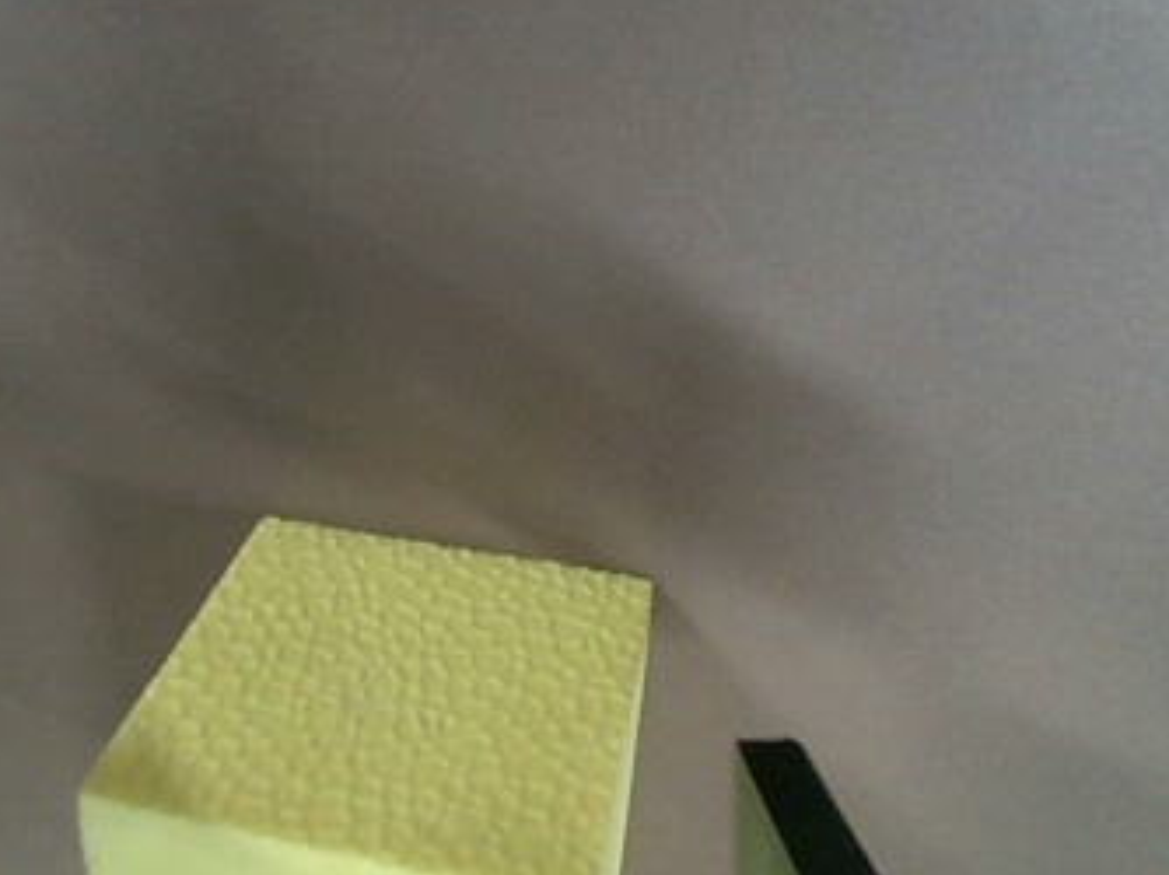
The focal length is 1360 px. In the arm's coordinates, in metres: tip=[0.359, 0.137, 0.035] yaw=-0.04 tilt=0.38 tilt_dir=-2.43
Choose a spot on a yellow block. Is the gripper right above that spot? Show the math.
Yellow block: at (379, 824)
Spot straight below the gripper: (338, 760)
Error right in the image ~ 0.010 m
Error up in the image ~ 0.003 m
Image right, in the arm's axes = (cos(yaw), sin(yaw)) = (cos(-0.04), sin(-0.04)) = (0.999, -0.040)
Image up, in the arm's axes = (-sin(yaw), cos(yaw)) = (0.040, 0.999)
Move = error right * image right + error up * image up = 0.010 * (0.999, -0.040) + 0.003 * (0.040, 0.999) = (0.010, 0.003) m
Target = tip + move = (0.359, 0.137) + (0.010, 0.003) = (0.369, 0.140) m
Length of the move = sqrt(0.010**2 + 0.003**2) = 0.010 m
Lined up (within 0.02 m)? 0.010 < 0.02, so yes
